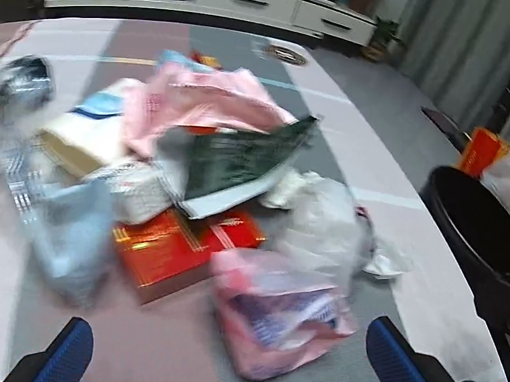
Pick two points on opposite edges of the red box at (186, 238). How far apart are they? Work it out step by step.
Physical span ≈ 5.1 cm
Opposite edges: (174, 208), (204, 279)
Span in the image = √((204 - 174)² + (279 - 208)²) = 77 px
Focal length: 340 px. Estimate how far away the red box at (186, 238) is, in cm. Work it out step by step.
Depth = focal length × physical span / span in the image = 340 × 5.1 / 77 = 22.5 cm
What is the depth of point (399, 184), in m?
0.364
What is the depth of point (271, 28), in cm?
182.9
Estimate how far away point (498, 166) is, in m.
0.861
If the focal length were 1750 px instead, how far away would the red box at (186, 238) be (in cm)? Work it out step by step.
Depth = focal length × physical span / span in the image = 1750 × 5.1 / 77 = 115.9 cm
